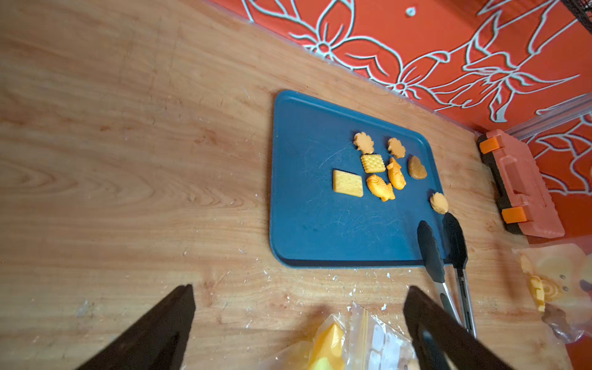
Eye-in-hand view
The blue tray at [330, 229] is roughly 275mm across.
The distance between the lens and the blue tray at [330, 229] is 309mm.
